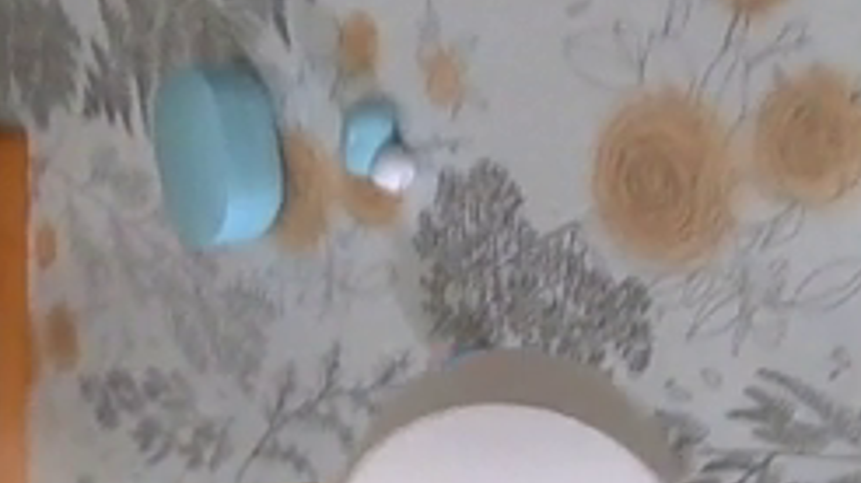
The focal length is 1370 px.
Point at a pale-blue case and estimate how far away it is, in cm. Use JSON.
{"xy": [225, 159], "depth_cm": 42.2}
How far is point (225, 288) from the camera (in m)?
0.470
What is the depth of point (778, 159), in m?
0.298
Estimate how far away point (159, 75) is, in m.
0.497
